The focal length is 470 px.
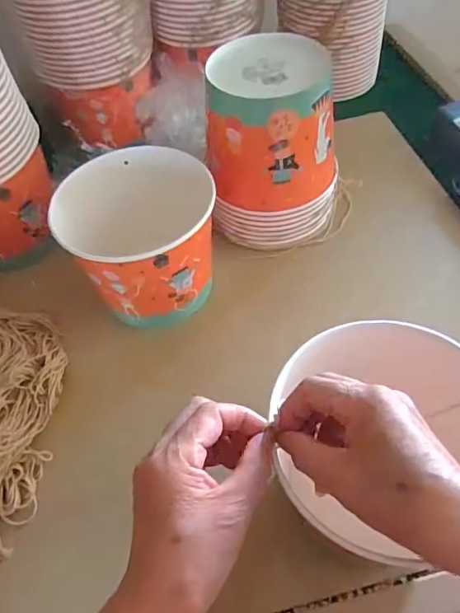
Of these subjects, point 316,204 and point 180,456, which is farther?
point 316,204

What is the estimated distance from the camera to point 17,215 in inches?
20.98

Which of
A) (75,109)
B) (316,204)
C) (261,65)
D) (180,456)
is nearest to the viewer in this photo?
(180,456)

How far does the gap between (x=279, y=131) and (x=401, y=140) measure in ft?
0.962

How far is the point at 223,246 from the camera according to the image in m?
0.595

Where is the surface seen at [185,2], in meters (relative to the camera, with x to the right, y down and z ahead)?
(-0.059, -0.398, 0.622)

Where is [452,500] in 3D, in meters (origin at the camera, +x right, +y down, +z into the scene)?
(0.106, 0.092, 0.225)

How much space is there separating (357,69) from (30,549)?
787mm

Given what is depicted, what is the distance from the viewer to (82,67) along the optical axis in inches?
23.52

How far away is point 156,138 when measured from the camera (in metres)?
0.705

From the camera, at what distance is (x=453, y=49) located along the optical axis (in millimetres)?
1116

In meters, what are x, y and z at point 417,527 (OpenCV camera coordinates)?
(0.092, 0.108, 0.232)

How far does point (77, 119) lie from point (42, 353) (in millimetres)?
333

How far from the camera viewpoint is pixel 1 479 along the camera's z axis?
42.8 centimetres

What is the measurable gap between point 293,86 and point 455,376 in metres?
0.319

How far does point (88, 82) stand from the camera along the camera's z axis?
61.2 cm

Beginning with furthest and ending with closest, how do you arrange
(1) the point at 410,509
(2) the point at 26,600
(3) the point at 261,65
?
1. (3) the point at 261,65
2. (2) the point at 26,600
3. (1) the point at 410,509

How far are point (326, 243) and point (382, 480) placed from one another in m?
0.388

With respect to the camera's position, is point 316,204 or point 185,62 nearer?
point 316,204

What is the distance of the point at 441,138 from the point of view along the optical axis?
672mm

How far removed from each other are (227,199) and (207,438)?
34.4cm

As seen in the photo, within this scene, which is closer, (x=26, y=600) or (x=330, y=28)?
(x=26, y=600)

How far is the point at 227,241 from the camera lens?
1.963ft
